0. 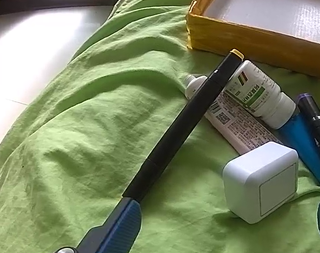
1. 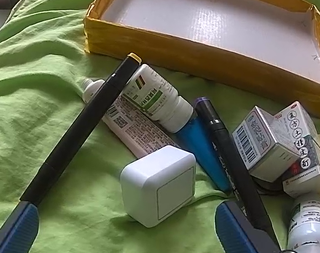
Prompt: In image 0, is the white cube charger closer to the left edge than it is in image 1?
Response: no

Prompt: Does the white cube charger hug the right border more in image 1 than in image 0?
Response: no

